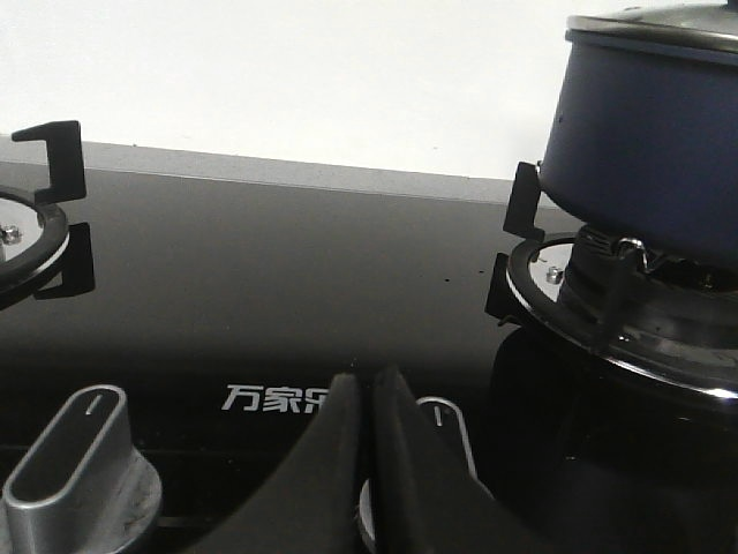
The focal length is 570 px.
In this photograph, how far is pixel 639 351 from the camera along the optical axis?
0.922 ft

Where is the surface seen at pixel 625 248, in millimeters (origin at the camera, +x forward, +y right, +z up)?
(262, 117, 2)

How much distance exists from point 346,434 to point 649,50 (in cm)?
22.3

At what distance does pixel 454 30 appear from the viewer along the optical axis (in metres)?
0.521

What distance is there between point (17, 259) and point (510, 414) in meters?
0.260

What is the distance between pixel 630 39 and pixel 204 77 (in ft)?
1.268

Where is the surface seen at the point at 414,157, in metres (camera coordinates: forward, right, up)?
(0.568, 0.045, 0.097)

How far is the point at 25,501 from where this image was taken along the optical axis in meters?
0.134

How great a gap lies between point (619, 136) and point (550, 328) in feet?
0.341

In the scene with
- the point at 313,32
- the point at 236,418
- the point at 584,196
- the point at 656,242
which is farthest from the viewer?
the point at 313,32

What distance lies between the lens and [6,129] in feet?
1.731

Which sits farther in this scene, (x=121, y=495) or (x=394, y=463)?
(x=121, y=495)

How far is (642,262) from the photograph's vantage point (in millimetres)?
261

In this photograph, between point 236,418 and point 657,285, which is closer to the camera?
point 236,418

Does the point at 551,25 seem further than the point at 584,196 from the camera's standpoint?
Yes

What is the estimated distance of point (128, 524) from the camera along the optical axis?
166 millimetres

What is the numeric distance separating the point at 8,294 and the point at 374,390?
0.847ft

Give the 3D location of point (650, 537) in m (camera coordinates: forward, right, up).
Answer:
(0.193, 0.094, -0.095)

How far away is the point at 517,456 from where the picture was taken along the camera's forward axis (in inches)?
8.66

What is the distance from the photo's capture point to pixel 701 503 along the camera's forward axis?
0.684 feet

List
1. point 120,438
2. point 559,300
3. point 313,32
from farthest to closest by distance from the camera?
point 313,32 → point 559,300 → point 120,438

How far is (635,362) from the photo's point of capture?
0.912ft

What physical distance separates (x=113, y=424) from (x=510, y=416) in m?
0.154
